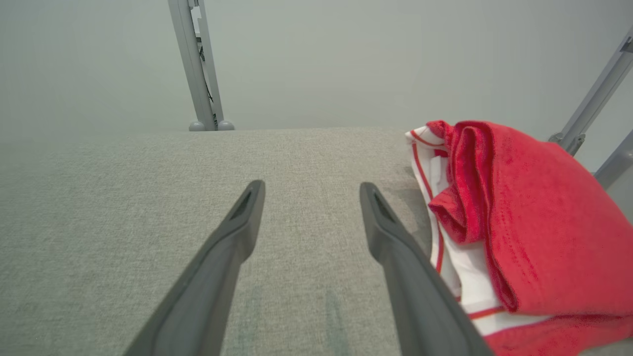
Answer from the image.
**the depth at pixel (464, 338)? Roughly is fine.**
2 inches

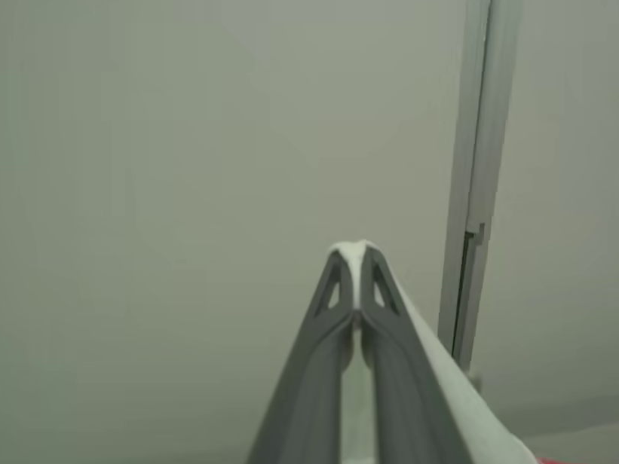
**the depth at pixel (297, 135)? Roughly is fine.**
19 inches

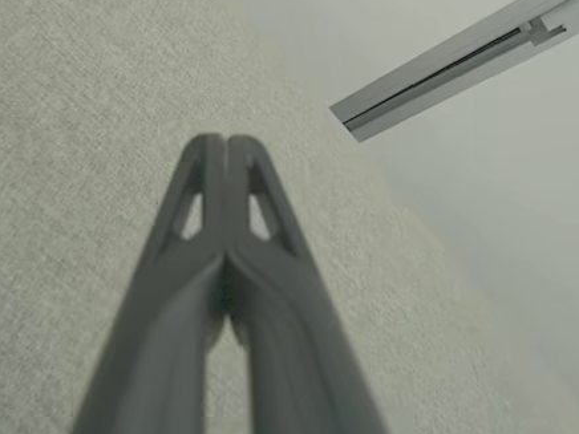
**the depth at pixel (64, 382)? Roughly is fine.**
7 inches

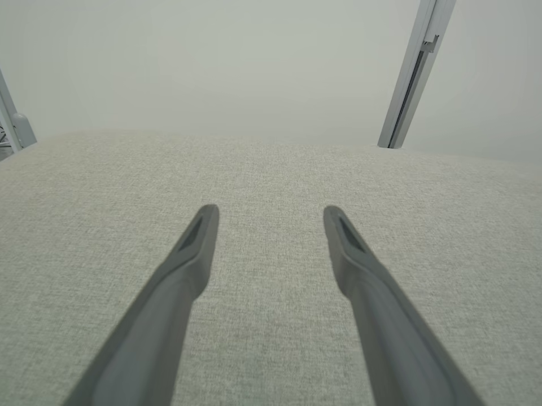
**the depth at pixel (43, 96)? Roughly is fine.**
29 inches

